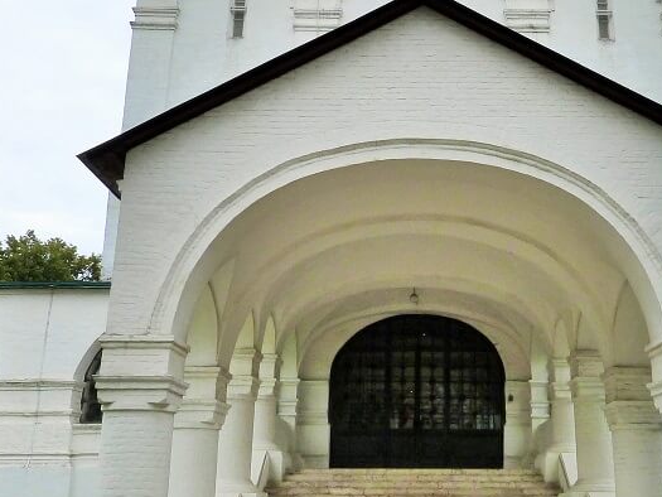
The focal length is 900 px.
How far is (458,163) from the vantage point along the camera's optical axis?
8.86m

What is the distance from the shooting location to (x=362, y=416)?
55.9ft

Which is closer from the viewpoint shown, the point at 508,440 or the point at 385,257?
the point at 385,257

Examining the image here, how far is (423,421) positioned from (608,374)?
7095 millimetres

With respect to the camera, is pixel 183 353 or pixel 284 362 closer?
pixel 183 353

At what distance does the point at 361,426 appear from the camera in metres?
17.0

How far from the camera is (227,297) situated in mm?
10605

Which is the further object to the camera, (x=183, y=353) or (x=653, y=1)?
(x=653, y=1)

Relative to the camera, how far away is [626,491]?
32.4 feet

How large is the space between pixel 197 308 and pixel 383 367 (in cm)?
721

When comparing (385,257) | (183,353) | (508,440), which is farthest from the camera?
(508,440)

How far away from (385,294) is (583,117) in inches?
319

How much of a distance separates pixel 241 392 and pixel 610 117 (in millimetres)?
6526

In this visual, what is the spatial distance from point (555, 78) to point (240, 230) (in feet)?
11.7

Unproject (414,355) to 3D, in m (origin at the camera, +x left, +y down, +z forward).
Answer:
(-1.59, 2.00, 17.24)

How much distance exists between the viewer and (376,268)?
13.8 metres

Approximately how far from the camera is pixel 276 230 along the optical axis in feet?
33.9

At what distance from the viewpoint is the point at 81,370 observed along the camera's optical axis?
52.7ft

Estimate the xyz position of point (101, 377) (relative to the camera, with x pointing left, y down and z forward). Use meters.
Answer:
(2.05, 1.15, 8.65)

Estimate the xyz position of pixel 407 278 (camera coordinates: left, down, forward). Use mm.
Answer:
(-1226, 463, 14351)

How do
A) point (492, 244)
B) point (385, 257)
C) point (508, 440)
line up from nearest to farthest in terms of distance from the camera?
point (492, 244)
point (385, 257)
point (508, 440)

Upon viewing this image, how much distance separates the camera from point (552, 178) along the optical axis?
8634 millimetres

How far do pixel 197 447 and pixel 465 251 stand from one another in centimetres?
456
